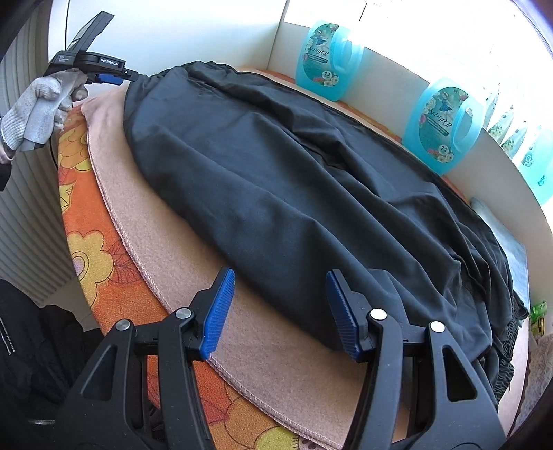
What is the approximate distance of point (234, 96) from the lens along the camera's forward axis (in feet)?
1.038

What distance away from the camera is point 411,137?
1.326 feet

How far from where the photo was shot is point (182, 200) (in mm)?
157

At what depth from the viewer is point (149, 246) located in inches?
5.40

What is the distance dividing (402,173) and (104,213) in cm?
40.1

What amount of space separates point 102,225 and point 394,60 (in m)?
0.651

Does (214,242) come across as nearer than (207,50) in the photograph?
Yes

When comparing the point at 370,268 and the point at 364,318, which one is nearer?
the point at 364,318

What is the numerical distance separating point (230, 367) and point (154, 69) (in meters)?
0.557

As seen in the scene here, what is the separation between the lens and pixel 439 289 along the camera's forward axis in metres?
0.166

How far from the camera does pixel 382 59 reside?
0.385m

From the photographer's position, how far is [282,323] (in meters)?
0.129

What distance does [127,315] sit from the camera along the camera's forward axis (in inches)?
4.04

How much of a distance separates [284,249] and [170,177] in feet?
0.378

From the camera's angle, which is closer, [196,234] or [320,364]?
[320,364]

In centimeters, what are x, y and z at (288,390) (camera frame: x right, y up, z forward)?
(0.7, -10.7, 10.1)

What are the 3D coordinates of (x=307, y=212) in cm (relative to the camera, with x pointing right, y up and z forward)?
(2.8, 0.6, 19.0)

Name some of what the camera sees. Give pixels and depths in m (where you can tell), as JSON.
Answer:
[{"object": "orange floral cover", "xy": [80, 215]}, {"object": "folded blue cloth", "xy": [500, 235]}, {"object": "pants", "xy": [294, 180], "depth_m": 0.214}, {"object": "waistband", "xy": [508, 342]}]
